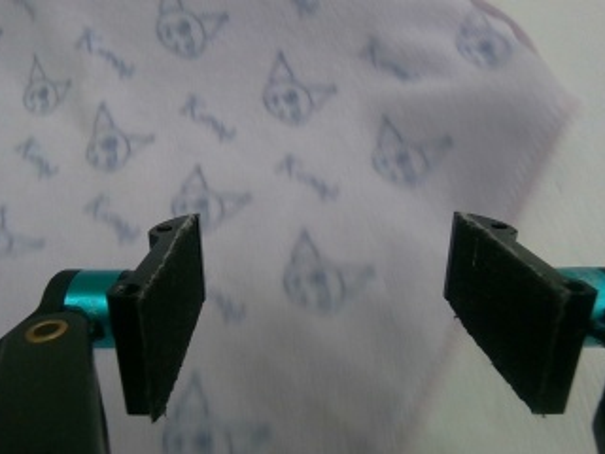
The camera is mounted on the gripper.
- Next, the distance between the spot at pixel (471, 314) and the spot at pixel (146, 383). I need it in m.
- Approximately 0.069 m
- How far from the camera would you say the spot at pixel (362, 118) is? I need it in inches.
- Approximately 7.0 in
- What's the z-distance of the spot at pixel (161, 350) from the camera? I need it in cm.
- Approximately 7.4 cm
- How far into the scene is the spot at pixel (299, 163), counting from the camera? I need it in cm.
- Approximately 16.6 cm
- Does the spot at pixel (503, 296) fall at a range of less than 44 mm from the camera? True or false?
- False
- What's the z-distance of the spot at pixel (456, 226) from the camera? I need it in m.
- Approximately 0.100 m
